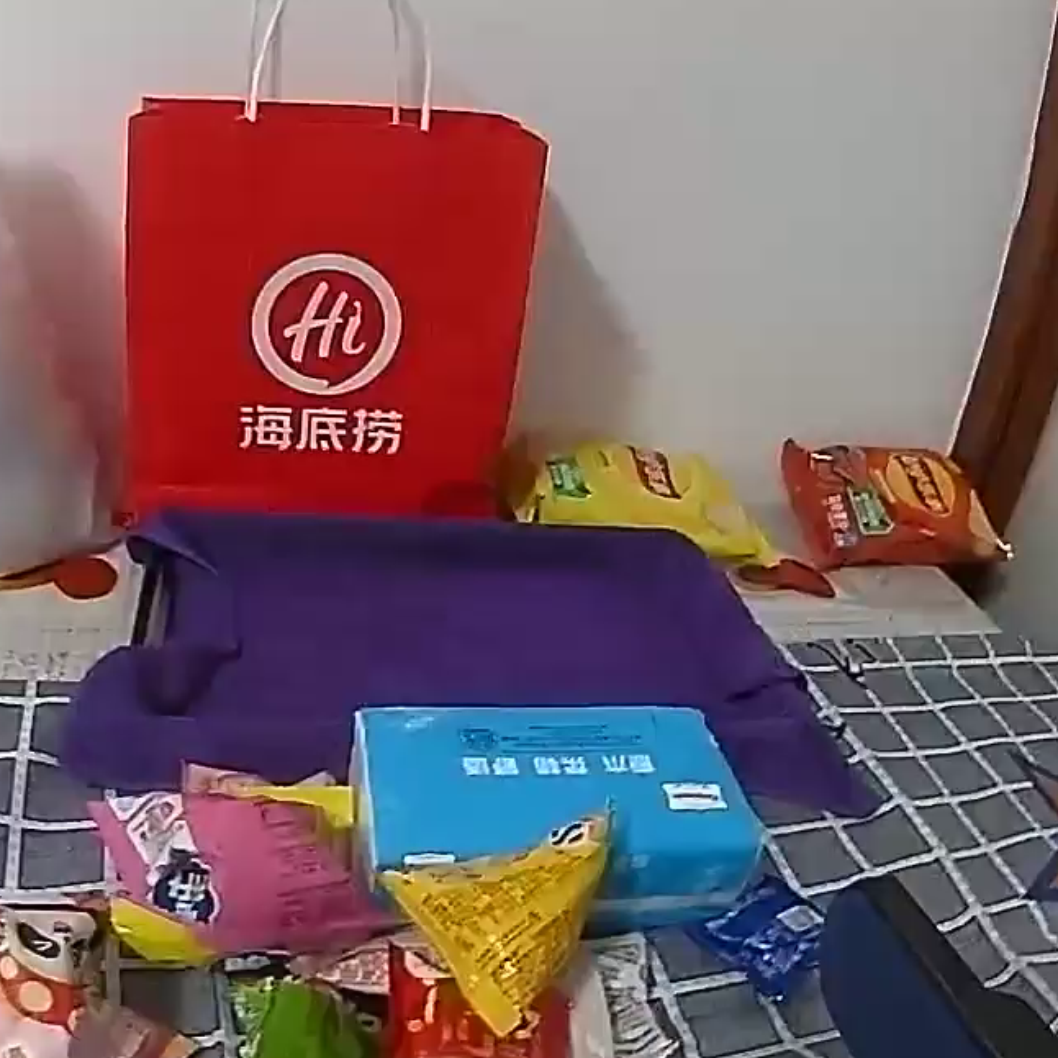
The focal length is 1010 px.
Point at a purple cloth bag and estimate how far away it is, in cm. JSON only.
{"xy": [298, 621], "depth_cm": 56.5}
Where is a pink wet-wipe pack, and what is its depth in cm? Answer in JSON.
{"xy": [253, 873], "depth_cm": 33.5}
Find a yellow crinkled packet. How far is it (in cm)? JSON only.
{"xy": [498, 917], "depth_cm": 31.6}
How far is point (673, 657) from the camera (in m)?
0.560
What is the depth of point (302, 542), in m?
0.605
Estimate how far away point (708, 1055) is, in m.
0.343
